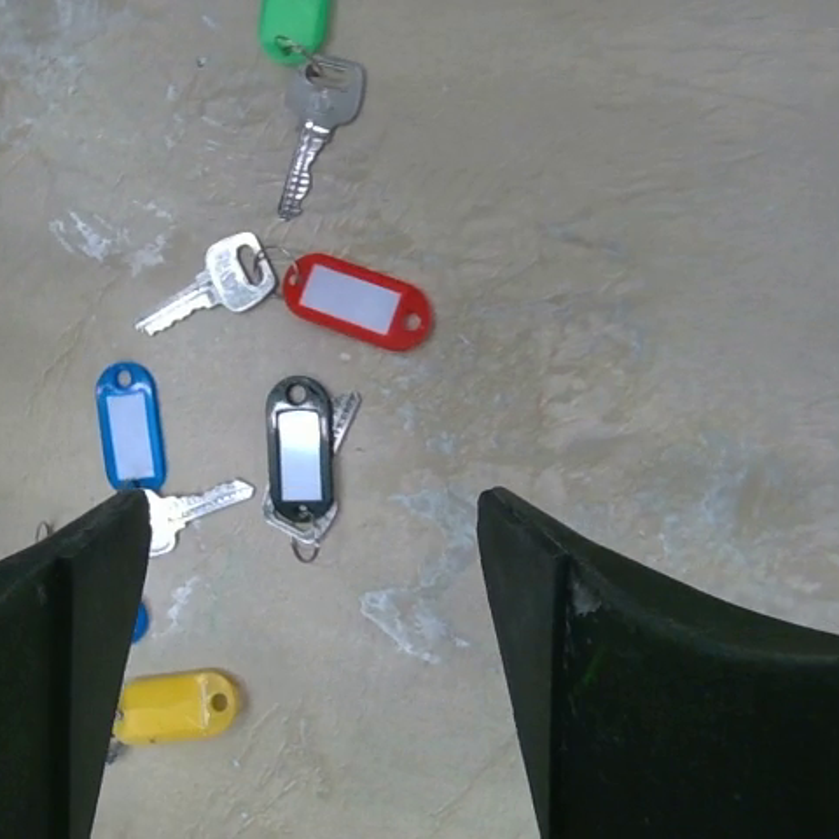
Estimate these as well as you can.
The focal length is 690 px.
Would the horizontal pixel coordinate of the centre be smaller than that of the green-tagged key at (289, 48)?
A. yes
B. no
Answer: B. no
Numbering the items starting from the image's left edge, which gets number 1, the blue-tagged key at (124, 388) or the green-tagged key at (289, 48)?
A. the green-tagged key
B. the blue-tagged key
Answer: B. the blue-tagged key
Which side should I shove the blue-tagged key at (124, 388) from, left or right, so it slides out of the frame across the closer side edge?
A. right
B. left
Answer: A. right
